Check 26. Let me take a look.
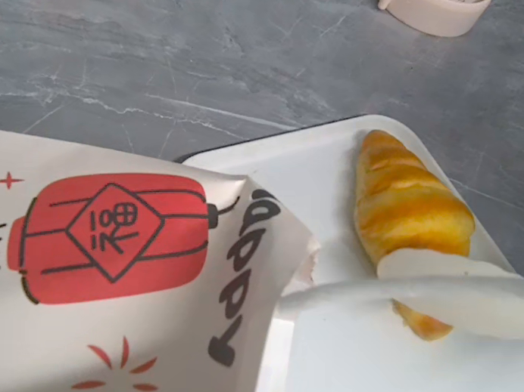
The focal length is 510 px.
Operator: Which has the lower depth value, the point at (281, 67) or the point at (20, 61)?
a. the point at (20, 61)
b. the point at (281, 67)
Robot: a
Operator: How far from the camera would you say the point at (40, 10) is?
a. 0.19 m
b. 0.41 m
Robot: b
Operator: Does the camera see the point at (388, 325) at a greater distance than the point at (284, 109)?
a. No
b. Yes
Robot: a
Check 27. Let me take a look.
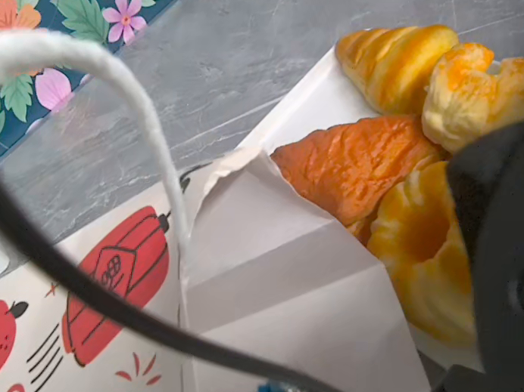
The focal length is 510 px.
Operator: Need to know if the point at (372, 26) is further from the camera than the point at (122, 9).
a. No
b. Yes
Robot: a
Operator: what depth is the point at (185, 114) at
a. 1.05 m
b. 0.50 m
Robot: b
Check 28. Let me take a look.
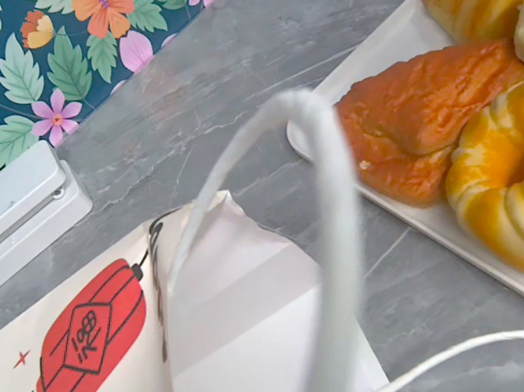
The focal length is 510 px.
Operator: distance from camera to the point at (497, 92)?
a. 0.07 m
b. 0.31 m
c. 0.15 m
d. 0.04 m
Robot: b
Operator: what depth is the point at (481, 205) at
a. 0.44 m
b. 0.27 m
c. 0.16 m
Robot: b
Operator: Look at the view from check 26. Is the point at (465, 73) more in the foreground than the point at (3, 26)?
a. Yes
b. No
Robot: b
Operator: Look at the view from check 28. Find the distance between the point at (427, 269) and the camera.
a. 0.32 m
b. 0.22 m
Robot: a
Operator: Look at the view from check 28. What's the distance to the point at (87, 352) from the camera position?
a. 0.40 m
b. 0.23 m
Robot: b
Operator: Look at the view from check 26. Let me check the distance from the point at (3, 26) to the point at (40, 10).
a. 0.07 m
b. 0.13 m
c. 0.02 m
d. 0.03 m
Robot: d
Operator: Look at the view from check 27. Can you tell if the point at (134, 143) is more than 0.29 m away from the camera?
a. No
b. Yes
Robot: b
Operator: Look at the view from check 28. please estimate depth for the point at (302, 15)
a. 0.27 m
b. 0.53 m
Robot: b
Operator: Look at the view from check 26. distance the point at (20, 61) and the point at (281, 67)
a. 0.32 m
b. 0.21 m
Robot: b
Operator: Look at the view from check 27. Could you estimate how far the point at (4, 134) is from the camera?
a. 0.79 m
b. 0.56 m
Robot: b
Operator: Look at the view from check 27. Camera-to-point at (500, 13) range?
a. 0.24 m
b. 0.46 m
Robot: b
